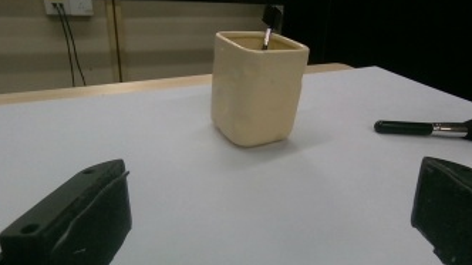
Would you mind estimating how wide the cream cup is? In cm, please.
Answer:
~9.8 cm
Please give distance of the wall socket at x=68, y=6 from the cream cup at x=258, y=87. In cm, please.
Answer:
~126.5 cm
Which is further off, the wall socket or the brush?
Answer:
The wall socket
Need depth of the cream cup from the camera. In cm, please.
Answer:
~30.1 cm
